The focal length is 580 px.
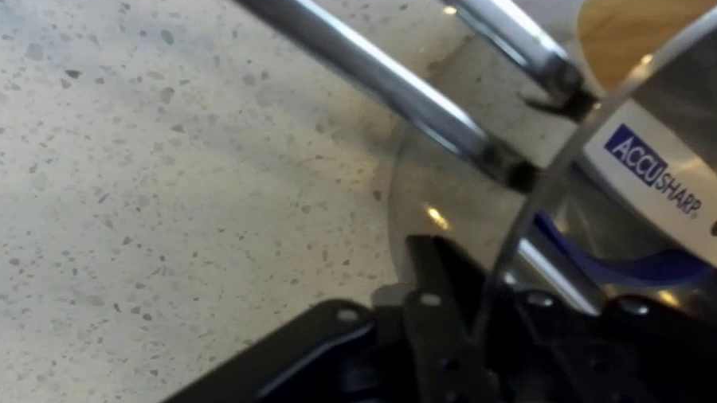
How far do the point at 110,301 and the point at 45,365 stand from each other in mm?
37

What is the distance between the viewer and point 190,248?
0.214 metres

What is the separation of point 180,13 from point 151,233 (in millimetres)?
77

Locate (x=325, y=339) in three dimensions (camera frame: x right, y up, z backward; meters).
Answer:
(-0.006, -0.026, -0.110)

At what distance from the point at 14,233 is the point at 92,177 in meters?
0.034

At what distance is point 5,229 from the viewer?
0.196 m

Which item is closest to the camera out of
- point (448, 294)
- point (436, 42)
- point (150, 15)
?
point (448, 294)

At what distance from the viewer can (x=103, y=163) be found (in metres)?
0.196

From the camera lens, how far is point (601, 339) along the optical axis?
116 mm

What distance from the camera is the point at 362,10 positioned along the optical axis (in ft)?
0.653

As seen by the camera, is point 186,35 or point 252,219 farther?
point 252,219

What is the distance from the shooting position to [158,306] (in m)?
0.219

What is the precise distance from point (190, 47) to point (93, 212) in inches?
2.63

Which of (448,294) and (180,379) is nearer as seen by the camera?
(448,294)

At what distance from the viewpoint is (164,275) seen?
215 millimetres

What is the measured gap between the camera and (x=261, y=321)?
0.232 metres

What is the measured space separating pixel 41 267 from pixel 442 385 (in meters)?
0.168

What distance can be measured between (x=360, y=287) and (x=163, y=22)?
0.402 feet

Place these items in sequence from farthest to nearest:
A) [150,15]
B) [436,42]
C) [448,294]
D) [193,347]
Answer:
[193,347], [436,42], [150,15], [448,294]

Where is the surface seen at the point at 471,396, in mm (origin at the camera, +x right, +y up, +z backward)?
(17, -30, -90)

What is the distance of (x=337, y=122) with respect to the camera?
0.689ft

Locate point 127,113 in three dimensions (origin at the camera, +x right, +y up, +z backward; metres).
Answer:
(-0.077, 0.029, -0.192)
